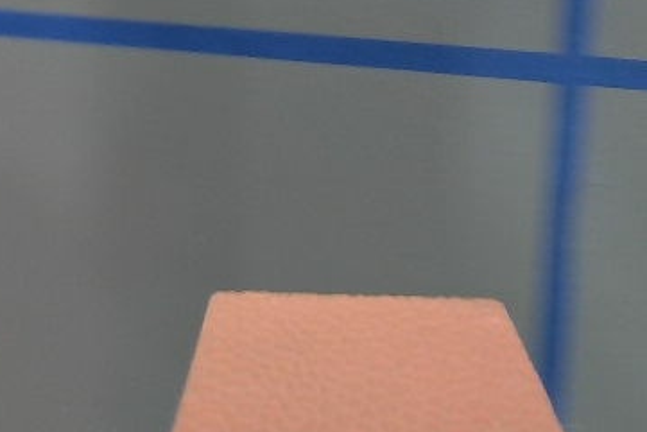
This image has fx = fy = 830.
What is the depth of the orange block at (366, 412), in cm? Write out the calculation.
True size ≈ 5.0 cm
Endpoints: (180, 412), (552, 412)
Apparent size = 552 − 180 = 372 px
Depth = focal length × true size / apparent size = 830 × 5.0 / 372 = 11.2 cm
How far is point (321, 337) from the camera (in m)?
0.126
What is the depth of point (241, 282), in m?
0.308
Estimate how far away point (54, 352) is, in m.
0.324
